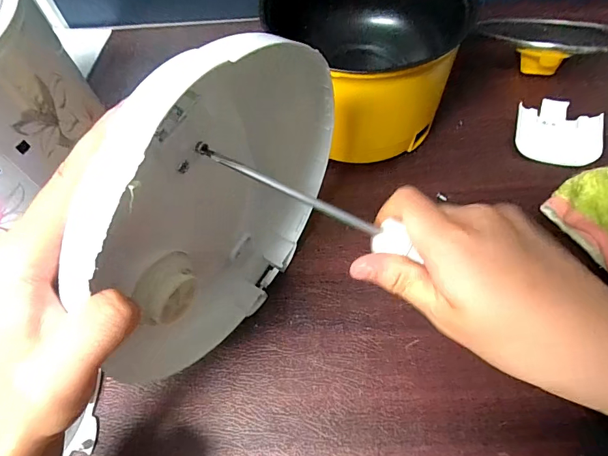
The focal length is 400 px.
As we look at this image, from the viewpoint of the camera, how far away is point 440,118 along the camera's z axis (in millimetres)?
425

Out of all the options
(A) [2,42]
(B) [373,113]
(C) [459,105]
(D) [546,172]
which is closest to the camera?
(A) [2,42]

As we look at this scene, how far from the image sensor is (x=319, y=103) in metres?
0.271

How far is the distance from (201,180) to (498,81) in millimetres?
391

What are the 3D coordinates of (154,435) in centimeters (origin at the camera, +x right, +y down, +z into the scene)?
(-11.0, 15.3, 29.4)

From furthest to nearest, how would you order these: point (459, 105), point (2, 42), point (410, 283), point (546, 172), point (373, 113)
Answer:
point (459, 105)
point (546, 172)
point (373, 113)
point (2, 42)
point (410, 283)

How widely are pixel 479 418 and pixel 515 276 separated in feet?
0.542

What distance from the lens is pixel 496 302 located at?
175mm

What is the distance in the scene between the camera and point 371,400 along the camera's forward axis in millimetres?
297

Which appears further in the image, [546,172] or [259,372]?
[546,172]

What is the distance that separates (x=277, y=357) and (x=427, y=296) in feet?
0.537

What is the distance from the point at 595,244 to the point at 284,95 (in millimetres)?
287

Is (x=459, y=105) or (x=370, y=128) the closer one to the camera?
(x=370, y=128)

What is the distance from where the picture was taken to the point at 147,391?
31.1 centimetres

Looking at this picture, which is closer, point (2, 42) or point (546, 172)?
point (2, 42)

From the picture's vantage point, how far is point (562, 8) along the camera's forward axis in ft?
1.971

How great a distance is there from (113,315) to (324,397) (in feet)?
0.652

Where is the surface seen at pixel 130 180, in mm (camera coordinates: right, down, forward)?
(-62, -17, 141)

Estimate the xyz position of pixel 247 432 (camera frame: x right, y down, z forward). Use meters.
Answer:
(-0.042, 0.150, 0.291)

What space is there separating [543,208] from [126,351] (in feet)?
1.183

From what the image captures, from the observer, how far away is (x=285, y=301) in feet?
1.111

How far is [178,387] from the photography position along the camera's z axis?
1.018ft

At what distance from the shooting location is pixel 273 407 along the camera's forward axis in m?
0.298
